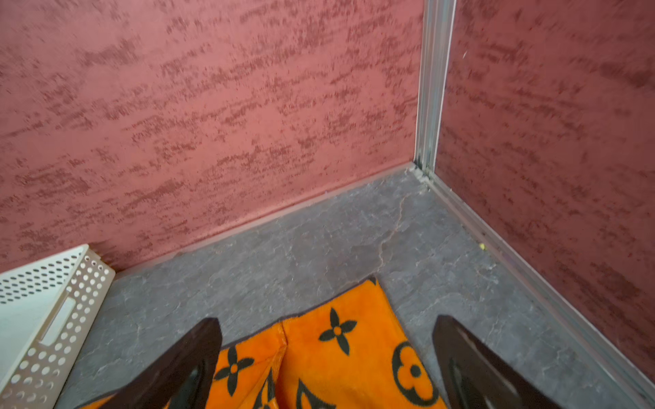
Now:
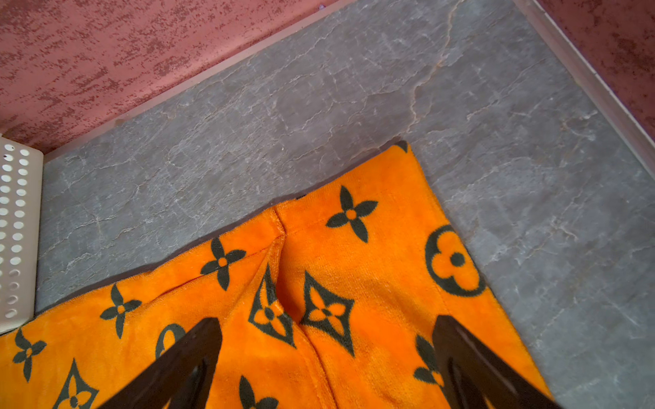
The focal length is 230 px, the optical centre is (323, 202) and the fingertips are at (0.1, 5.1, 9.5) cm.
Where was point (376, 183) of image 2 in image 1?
[355, 307]
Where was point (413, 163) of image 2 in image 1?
[380, 293]
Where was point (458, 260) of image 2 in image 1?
[416, 371]
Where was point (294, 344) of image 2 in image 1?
out of view
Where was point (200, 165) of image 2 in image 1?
[231, 288]
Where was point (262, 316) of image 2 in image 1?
out of view
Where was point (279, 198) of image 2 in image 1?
[285, 316]
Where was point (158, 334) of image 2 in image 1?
out of view
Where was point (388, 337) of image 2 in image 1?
out of view
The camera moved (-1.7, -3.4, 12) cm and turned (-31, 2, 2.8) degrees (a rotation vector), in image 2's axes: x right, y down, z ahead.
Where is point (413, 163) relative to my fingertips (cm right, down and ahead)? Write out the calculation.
In image 1: (380, 293)
Lens distortion: small
Without the rotation = (380, 293) rotated by (31, -2, -2.8) degrees = (370, 161)
Disparity in x = 370 - 413 = -43 px
Pixels from centre = 370 - 323 = 47 px
Depth = (focal length * move right - pixels from centre * move ahead) / disparity = (230 * (-1.7) - 47 * 12) / (-43) = (-391 - 564) / (-43) = -955 / (-43) = 22.2 cm
Right of the camera: about 8.7 cm
Down from the camera: about -3.5 cm
From the fingertips = (right, down, depth) - fingertips = (8.7, -3.5, 22.2) - (0.1, 5.1, 9.5) = (8.6, -8.6, 12.7) cm
Between the fingers? no
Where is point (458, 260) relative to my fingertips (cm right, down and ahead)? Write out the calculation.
In image 1: (416, 371)
Lens distortion: small
Without the rotation = (416, 371) rotated by (31, -2, -2.8) degrees = (394, 219)
Disparity in x = 394 - 458 = -64 px
Pixels from centre = 394 - 323 = 71 px
Depth = (focal length * move right - pixels from centre * move ahead) / disparity = (230 * (-1.7) - 71 * 12) / (-64) = (-391 - 852) / (-64) = -1243 / (-64) = 19.4 cm
Right of the camera: about 11.4 cm
Down from the camera: about 4.6 cm
From the fingertips = (right, down, depth) - fingertips = (11.4, 4.6, 19.4) - (0.1, 5.1, 9.5) = (11.3, -0.5, 9.9) cm
Between the fingers? no
